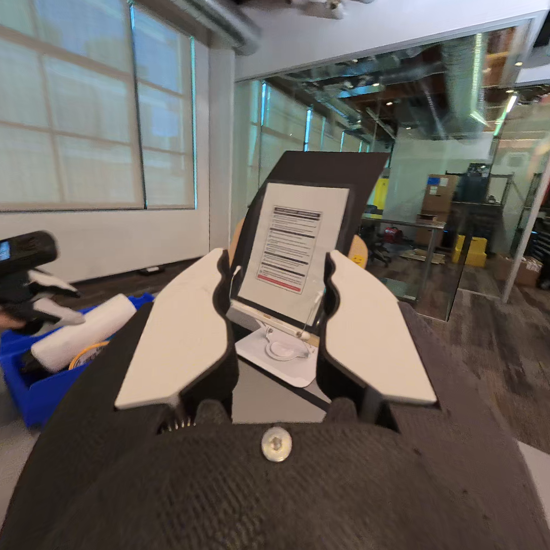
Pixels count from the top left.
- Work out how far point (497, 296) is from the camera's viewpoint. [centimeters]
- 328.0cm
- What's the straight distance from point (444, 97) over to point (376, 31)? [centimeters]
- 348.2cm
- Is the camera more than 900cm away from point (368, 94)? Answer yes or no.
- No
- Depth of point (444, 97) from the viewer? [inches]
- 180.8in
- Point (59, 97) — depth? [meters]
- 2.272m
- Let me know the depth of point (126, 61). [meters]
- 2.594m
